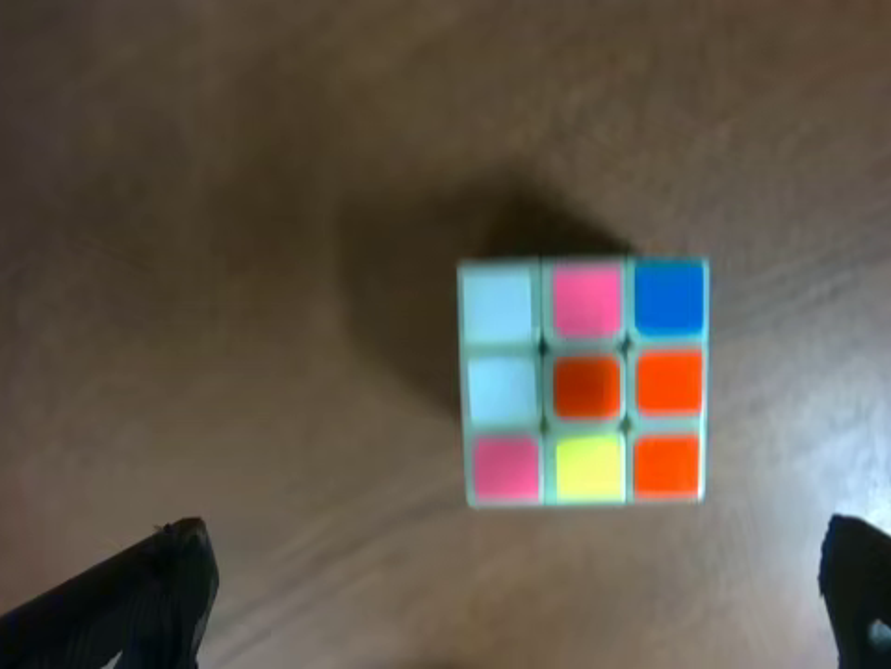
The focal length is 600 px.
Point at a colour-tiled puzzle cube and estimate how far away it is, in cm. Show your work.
Position in the image: (585, 346)
Endpoints: (463, 384), (706, 378)
Apparent size = sqrt((706 - 463)**2 + (384 - 378)**2) = 243 px
Actual size ~ 5.5 cm
Distance from the camera = focal length * actual size / apparent size = 600 * 5.5 / 243 = 13.6 cm
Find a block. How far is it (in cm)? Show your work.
Position in the image: (589, 454)
Endpoints: (588, 436), (591, 503)
Apparent size = sqrt((591 - 588)**2 + (503 - 436)**2) = 67 px
Actual size ~ 1.6 cm
Distance from the camera = focal length * actual size / apparent size = 600 * 1.6 / 67 = 14.3 cm
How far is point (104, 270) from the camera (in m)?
0.191
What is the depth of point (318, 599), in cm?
20.5
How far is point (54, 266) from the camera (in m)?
0.192
